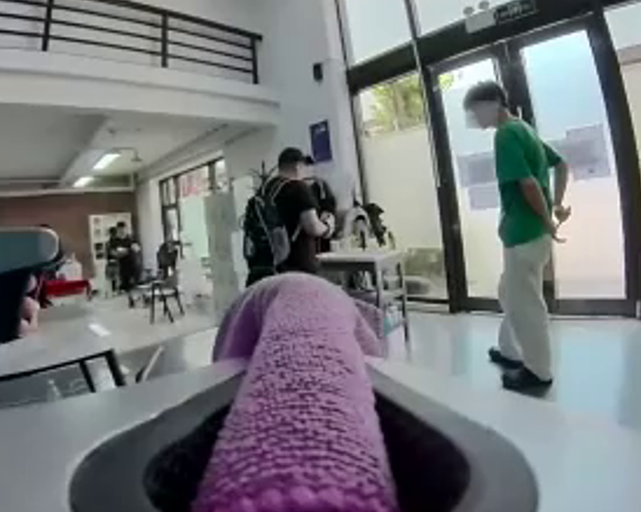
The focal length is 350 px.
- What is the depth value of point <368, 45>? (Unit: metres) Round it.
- 3.50 metres.
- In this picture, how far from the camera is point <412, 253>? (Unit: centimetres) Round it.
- 369 centimetres.
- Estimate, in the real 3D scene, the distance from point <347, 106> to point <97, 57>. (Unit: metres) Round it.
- 2.67 metres.
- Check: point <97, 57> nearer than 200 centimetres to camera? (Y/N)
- N.
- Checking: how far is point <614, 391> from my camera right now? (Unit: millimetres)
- 1644 millimetres.
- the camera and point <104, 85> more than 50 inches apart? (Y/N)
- Y.
